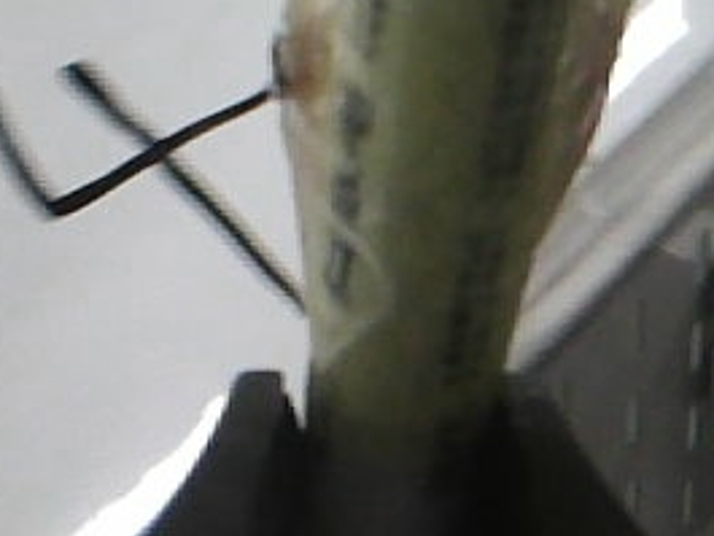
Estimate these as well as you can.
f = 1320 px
The range from the camera to point column 637, row 410 is 0.45 meters.
Looking through the camera, point column 451, row 451 is about 0.11 meters away.
Measured from the camera, point column 491, row 434 is 0.10 meters away.
In the depth comparison of point column 340, row 176 and point column 540, row 286, the closer one is point column 340, row 176.
The range from the camera to the marker at column 459, row 41 is 0.09 meters.
The depth at point column 138, row 470 is 0.21 meters.
